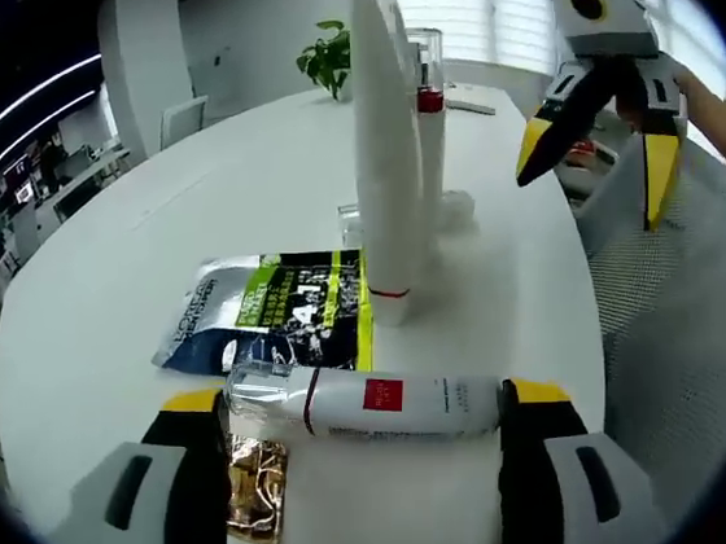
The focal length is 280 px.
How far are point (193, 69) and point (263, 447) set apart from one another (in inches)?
155.57

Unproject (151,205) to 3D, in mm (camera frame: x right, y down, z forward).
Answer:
(-373, -113, 366)

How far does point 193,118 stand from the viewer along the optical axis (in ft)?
3.184

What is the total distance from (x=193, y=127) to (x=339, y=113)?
0.871 metres

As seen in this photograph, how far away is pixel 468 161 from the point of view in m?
0.361

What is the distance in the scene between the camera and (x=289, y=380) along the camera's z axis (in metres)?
0.106

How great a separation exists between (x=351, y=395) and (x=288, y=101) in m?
1.290

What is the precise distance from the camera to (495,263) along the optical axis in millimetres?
206

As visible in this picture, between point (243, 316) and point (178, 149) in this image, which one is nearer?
point (243, 316)

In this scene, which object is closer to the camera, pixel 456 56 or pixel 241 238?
pixel 241 238

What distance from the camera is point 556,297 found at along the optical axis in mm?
173

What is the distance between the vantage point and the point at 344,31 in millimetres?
703

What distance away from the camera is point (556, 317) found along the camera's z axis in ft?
0.526

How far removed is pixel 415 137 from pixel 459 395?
0.339ft

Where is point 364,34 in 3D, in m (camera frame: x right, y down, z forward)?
(0.001, -0.071, 0.059)

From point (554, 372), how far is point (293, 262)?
0.690 ft

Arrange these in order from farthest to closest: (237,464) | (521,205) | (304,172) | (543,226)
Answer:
(304,172) → (521,205) → (543,226) → (237,464)

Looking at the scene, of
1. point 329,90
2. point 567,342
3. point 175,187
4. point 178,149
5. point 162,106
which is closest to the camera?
point 567,342

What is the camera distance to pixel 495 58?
59.86 inches

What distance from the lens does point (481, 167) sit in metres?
0.344

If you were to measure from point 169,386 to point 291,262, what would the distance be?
0.140 metres

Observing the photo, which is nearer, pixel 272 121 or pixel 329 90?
pixel 272 121

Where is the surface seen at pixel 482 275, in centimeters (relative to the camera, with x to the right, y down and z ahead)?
(9.3, 0.3, 19.8)
